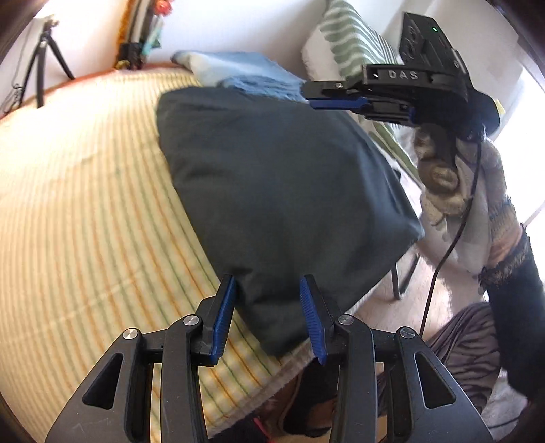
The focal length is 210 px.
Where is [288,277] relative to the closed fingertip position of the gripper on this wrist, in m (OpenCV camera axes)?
(0.013, -0.002, -0.004)

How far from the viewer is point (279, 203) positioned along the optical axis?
5.72 inches

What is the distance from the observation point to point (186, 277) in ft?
0.423

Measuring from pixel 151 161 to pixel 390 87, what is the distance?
0.211m

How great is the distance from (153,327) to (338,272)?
0.123m

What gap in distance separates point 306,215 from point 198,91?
0.191 metres

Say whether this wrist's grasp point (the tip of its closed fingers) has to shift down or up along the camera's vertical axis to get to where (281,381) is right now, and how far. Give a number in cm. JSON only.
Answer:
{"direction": "down", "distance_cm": 7.0}

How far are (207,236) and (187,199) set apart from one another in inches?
1.43

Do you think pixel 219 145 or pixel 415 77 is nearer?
pixel 415 77

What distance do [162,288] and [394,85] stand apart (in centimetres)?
20.5

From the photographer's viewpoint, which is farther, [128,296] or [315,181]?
[315,181]

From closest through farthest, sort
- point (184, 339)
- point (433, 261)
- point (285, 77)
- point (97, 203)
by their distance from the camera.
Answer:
1. point (184, 339)
2. point (97, 203)
3. point (285, 77)
4. point (433, 261)

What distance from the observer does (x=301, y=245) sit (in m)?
0.136

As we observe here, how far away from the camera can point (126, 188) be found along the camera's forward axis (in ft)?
0.482

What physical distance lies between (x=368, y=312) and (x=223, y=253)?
657mm

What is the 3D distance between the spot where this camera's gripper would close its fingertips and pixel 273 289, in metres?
0.010

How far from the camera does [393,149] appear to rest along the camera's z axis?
0.495 meters

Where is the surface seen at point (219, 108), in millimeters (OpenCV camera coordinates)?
(-49, -119, 187)

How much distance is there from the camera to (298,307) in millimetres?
120

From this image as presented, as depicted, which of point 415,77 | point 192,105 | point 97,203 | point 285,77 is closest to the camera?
point 415,77

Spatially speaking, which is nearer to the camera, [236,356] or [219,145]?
[236,356]

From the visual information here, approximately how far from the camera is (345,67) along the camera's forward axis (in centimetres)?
49.1

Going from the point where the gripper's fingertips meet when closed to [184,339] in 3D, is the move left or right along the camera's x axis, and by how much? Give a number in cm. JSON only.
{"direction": "left", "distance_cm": 2.9}

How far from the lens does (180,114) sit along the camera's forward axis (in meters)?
0.176

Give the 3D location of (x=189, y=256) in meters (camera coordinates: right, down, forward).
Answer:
(-0.054, 0.022, 0.138)

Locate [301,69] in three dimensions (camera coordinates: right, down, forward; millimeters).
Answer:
(136, -623, 659)

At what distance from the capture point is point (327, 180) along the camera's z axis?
6.35 inches
